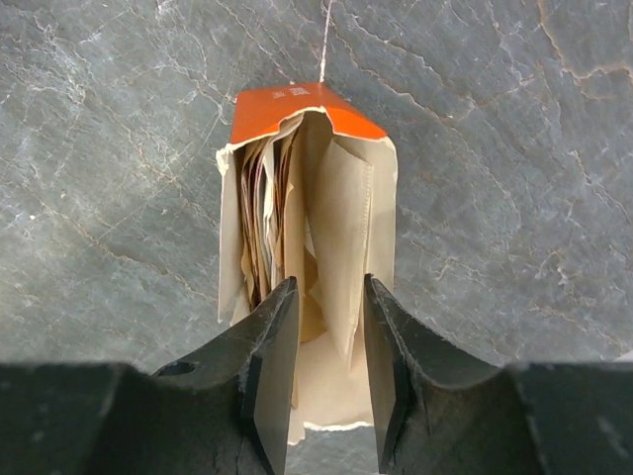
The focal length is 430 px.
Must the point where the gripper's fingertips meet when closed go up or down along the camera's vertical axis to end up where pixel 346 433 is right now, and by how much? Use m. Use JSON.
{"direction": "down", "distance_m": 0.159}

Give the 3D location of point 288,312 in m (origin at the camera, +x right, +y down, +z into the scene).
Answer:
(-0.007, 0.020, 0.116)

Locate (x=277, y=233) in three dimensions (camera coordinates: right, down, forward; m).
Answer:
(-0.014, -0.002, 0.160)

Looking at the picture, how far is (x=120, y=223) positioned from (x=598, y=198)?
0.34 meters

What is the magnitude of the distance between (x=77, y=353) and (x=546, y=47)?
376 millimetres

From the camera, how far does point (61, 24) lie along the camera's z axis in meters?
0.22

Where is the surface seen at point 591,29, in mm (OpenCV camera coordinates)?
(175, -133, 262)

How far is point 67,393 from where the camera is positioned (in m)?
0.03

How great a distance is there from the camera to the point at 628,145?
0.987 feet

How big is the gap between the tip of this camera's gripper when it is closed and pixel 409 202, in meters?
0.16

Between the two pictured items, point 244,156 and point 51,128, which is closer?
point 244,156

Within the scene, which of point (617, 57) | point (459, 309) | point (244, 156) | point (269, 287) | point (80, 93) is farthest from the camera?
point (459, 309)

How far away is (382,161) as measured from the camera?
0.483ft

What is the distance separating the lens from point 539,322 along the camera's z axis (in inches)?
14.15

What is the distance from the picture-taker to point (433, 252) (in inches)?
12.37

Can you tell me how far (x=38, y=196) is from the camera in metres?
0.26

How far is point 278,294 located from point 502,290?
26.8cm

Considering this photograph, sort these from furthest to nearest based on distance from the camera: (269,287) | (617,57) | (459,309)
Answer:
(459,309) → (617,57) → (269,287)

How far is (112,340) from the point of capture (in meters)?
0.31

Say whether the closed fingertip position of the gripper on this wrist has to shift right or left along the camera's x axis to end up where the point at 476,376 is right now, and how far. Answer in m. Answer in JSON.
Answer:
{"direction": "right", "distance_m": 0.021}

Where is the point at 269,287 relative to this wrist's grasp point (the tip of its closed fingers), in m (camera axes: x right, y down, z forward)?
(-0.023, 0.002, 0.014)

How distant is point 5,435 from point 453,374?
6.0 centimetres

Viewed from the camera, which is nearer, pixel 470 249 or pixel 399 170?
pixel 399 170

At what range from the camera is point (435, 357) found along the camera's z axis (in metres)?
0.08

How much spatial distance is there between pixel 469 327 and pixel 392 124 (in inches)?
7.26

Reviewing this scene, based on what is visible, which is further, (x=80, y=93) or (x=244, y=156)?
(x=80, y=93)

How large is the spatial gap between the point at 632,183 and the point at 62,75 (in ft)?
1.28
